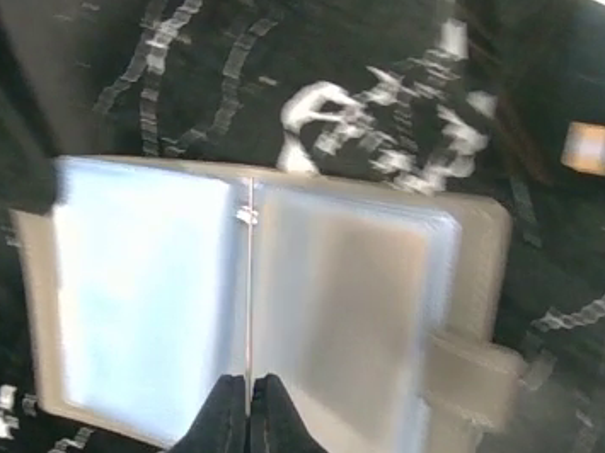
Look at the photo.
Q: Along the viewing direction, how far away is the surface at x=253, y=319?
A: Approx. 23.3 cm.
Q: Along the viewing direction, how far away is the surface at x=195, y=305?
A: Approx. 23.1 cm.
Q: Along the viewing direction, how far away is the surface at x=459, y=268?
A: Approx. 20.9 cm.
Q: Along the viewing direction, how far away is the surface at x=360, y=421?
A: Approx. 22.3 cm.
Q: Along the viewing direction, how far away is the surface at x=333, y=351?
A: Approx. 22.3 cm.
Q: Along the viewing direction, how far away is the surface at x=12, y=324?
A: Approx. 28.8 cm.
